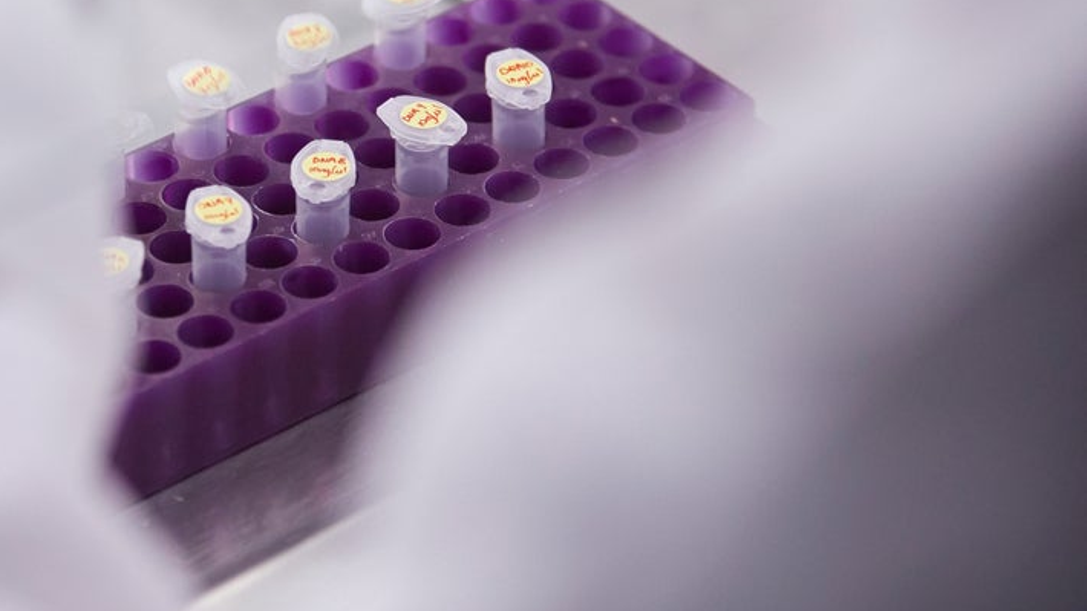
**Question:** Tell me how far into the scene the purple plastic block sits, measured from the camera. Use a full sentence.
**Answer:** The depth of the purple plastic block is 68.7 cm.

